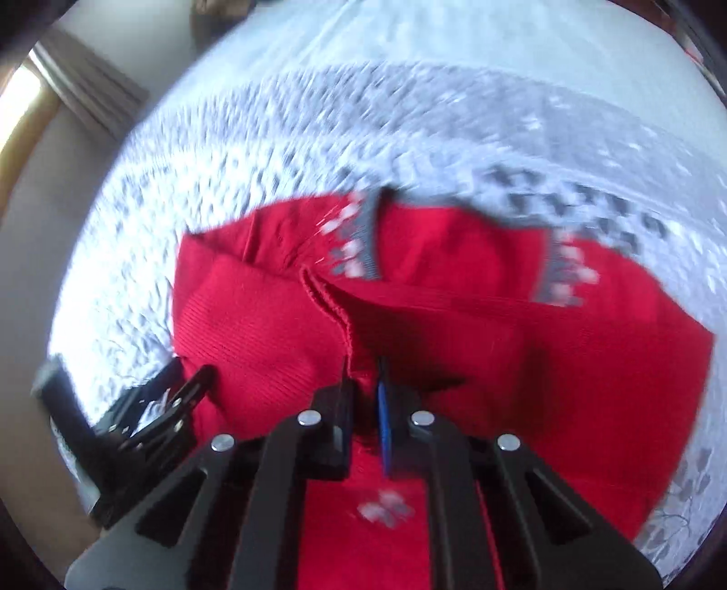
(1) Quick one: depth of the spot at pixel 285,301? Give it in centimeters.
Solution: 20.1 cm
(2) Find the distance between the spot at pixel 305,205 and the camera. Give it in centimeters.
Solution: 22.4 cm
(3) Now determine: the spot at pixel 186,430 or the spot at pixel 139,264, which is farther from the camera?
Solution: The spot at pixel 139,264
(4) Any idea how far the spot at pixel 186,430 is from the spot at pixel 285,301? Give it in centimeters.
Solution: 12.4 cm
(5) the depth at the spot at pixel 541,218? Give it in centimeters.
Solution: 17.7 cm
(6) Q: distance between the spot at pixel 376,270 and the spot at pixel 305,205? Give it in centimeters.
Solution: 8.7 cm
